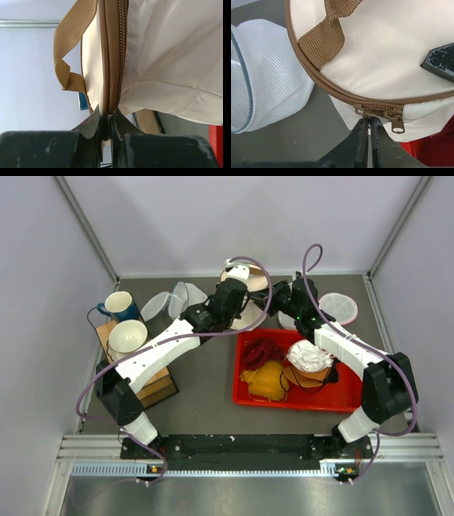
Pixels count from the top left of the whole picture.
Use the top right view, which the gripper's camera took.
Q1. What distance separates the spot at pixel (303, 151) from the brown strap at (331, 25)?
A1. approximately 32.5 cm

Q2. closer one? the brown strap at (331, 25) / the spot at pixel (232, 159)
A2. the brown strap at (331, 25)

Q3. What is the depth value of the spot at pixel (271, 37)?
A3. approximately 39.9 cm

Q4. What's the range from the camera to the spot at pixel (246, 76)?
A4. approximately 32.9 cm

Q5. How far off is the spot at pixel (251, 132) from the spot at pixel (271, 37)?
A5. approximately 19.2 cm

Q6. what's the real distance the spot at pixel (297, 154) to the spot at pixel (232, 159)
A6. approximately 13.4 cm

